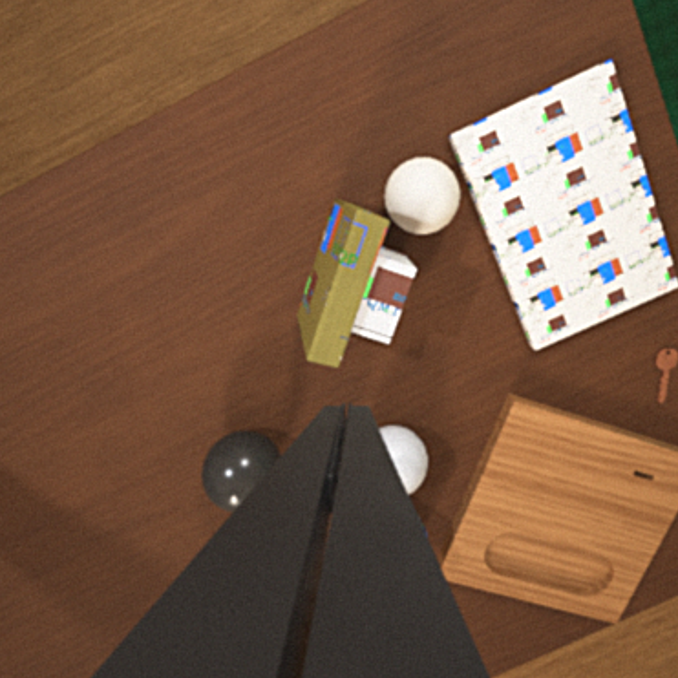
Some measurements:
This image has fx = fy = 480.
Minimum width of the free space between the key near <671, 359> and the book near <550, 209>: 2 in
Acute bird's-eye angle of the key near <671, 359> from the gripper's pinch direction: 90°
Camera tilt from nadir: 17°
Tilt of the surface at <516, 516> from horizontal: 0°
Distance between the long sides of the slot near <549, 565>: 2 in
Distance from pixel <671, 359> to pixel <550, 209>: 7 in
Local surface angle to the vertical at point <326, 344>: 80°
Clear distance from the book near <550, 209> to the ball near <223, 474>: 9 in
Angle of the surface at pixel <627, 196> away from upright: 90°
